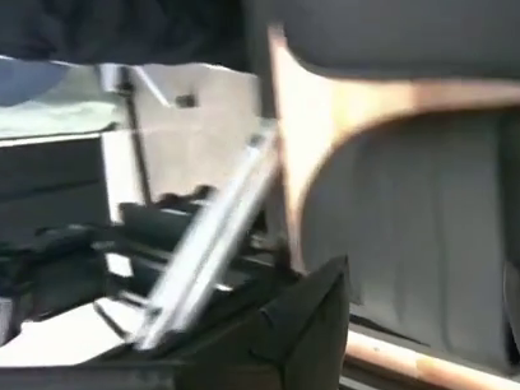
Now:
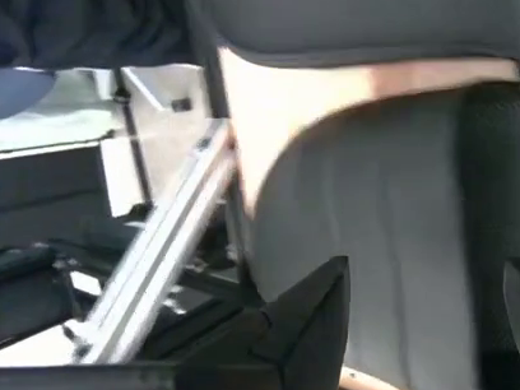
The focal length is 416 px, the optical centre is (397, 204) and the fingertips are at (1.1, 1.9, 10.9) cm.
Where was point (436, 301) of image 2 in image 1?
[474, 279]
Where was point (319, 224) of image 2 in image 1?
[372, 214]
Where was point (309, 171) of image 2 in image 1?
[366, 169]
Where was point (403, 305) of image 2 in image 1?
[446, 286]
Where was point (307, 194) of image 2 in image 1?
[363, 188]
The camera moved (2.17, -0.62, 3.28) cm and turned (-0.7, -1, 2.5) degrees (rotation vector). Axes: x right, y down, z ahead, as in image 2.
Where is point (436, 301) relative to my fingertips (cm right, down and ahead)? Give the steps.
Match in image 1: (474, 279)
Lens distortion: small
Corrected for the turn = (474, 279) rotated by (0.7, 1, -2.5) degrees = (484, 270)
Parallax in x = 484 - 436 = 48 px
Pixels from centre = 484 - 397 = 87 px
Depth = (focal length * move right - pixels from centre * move ahead) / parallax = (416 * 2.17 - 87 * 3.28) / 48 = (902.72 - 285.36) / 48 = 617.36 / 48 = 12.9 cm
Right of the camera = (x - centre x) * depth / focal length = (436 - 397) * 12.9 / 416 = 1.2 cm
Down from the camera = (y - centre y) * depth / focal length = (301 - 204) * 12.9 / 416 = 3.0 cm
Offset = (right, down, depth) - fingertips = (1.2, 3.0, 12.9) - (1.1, 1.9, 10.9) = (0.1, 1.1, 2.0) cm
Between the fingers? maybe
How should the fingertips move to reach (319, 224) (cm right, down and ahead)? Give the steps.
Match in image 1: (372, 214)
Lens distortion: small
Corrected for the turn = (372, 214) rotated by (0.7, 1, -2.5) degrees = (380, 210)
Parallax in x = 380 - 319 = 61 px
Pixels from centre = 380 - 397 = -17 px
Depth = (focal length * move right - pixels from centre * move ahead) / parallax = (416 * 2.17 - (-17) * 3.28) / 61 = (902.72 - (-55.76)) / 61 = 958.48 / 61 = 15.7 cm
Right of the camera = (x - centre x) * depth / focal length = (319 - 397) * 15.7 / 416 = -2.9 cm
Down from the camera = (y - centre y) * depth / focal length = (224 - 204) * 15.7 / 416 = 0.8 cm
Offset = (right, down, depth) - fingertips = (-2.9, 0.8, 15.7) - (1.1, 1.9, 10.9) = (-4.0, -1.1, 4.8) cm
Between the fingers? no
